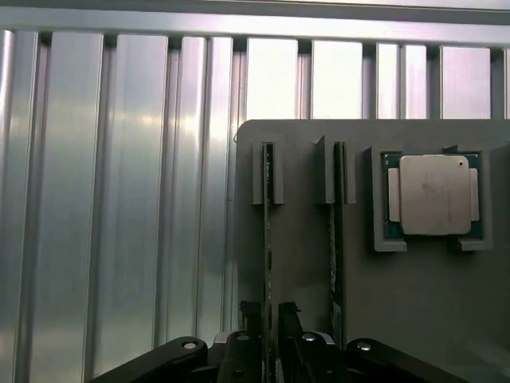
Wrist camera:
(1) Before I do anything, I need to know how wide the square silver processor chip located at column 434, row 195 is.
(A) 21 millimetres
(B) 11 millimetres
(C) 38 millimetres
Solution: (C)
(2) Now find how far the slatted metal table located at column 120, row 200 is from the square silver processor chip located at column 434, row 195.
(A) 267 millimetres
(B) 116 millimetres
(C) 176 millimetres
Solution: (C)
